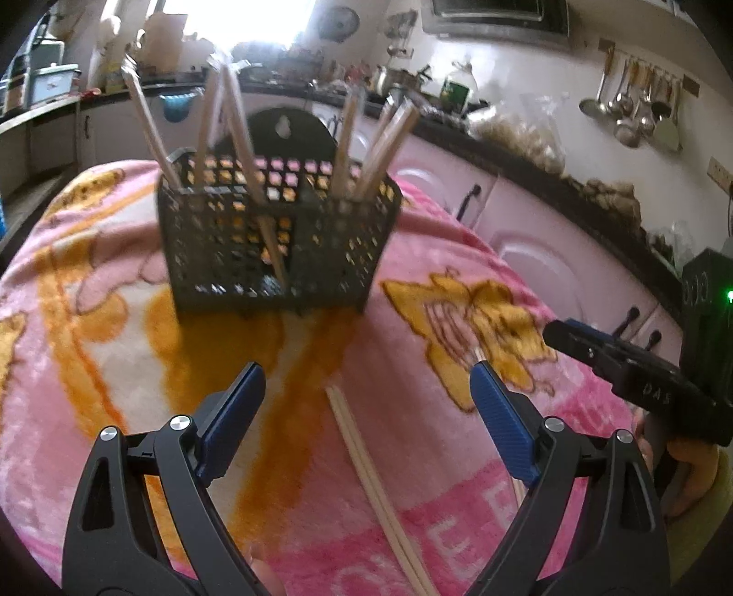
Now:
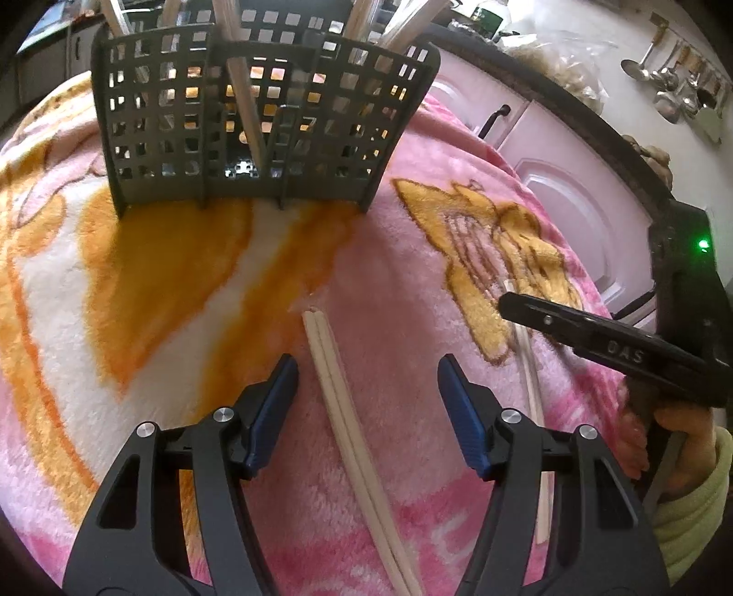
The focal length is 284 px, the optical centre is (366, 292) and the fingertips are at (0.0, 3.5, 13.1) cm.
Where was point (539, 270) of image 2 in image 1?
[510, 333]
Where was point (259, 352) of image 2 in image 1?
[300, 417]
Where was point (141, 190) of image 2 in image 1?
[198, 305]
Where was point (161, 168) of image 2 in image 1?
[212, 288]
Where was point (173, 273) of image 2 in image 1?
[232, 366]
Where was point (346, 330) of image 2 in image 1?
[356, 400]
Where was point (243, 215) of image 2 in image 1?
[275, 322]
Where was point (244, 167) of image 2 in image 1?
[271, 283]
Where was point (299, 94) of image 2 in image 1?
[307, 237]
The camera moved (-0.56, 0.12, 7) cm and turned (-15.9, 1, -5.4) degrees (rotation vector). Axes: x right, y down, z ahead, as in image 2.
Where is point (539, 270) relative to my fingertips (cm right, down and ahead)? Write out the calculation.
Match in image 1: (510, 333)
Lens distortion: too large to triangulate
Depth ≈ 24.4 cm
Right of the camera ≈ 17.3 cm
Down from the camera ≈ -2.2 cm
From the fingertips = (right, down, depth) - fingertips = (17.3, -2.2, 24.4) - (0.0, 3.5, 13.1) = (17.3, -5.7, 11.3) cm
Would the fingertips close on that exact spot? no
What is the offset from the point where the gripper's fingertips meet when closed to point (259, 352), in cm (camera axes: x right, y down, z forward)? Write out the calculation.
Match in image 1: (300, 417)
Lens distortion: too large to triangulate
Depth ≈ 11.5 cm
Right of the camera ≈ -4.6 cm
Down from the camera ≈ 2.6 cm
From the fingertips = (right, down, depth) - fingertips = (-4.6, 2.6, 11.5) - (0.0, 3.5, 13.1) = (-4.6, -0.9, -1.6) cm
Would the fingertips close on that exact spot? maybe
